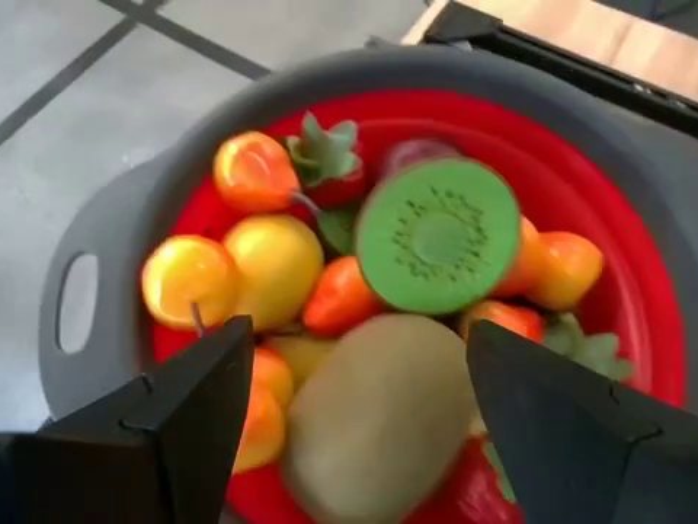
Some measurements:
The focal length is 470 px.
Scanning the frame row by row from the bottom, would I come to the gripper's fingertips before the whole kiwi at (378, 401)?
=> no
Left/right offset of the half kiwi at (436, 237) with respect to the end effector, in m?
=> right 0.025 metres
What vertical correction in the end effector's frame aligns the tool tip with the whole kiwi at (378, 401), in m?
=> down 0.023 metres
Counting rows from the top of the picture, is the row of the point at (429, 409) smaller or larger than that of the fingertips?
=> larger
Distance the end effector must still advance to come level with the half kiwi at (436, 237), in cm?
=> 4.1 centimetres
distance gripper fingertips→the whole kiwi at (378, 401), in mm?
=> 27 millimetres
